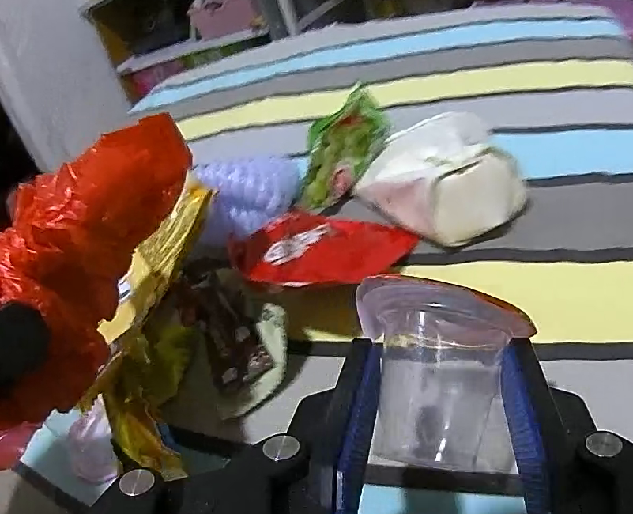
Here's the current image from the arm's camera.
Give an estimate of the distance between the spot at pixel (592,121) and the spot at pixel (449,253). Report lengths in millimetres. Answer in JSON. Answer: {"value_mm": 132}
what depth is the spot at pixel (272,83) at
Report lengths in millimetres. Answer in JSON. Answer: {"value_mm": 465}
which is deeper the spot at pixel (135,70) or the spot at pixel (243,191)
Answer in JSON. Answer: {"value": "spot at pixel (135,70)"}
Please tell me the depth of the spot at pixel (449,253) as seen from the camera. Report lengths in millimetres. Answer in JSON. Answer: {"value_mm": 216}
